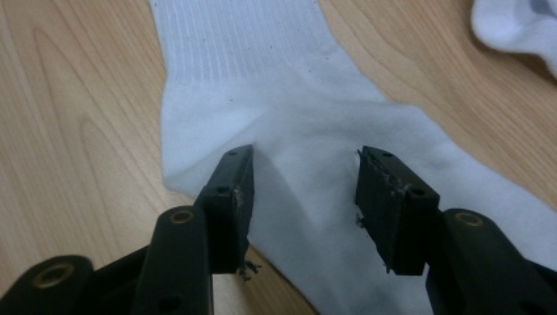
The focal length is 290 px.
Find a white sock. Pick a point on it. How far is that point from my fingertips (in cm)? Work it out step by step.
Where the fingertips would meet: at (300, 173), depth ≈ 11.2 cm
White sock: at (267, 88), depth ≈ 11.9 cm
Ahead = object depth − fingertip depth = 11.9 − 11.2 = 0.7 cm
Right of the fingertips ≈ -1.3 cm
Down from the fingertips ≈ -3.5 cm
Total distance = √(ahead² + right² + down²) = √(0.7² + (-1.3)² + (-3.5)²) = 3.8 cm
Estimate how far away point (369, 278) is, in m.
0.090
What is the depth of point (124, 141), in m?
0.116
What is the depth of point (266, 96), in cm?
11.8
